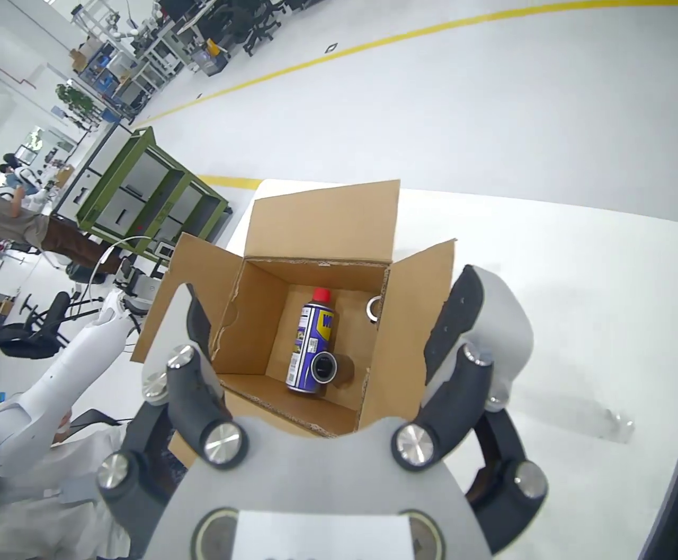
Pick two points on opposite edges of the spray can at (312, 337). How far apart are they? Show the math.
Actual span ≈ 19.6 cm
Edge pixels: (300, 392), (323, 288)
Apparent span = √((323 − 300)² + (392 − 288)²) = 107 px
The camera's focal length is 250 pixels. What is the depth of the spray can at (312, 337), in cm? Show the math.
Distance = focal length × actual span ÷ apparent span = 250 × 19.6 ÷ 107 = 45.8 cm
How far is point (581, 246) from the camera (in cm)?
35.6
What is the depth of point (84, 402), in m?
1.97
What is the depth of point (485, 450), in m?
0.07
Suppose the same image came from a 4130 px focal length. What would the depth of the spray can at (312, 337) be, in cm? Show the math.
Distance = focal length × actual span ÷ apparent span = 4130 × 19.6 ÷ 107 = 756.5 cm
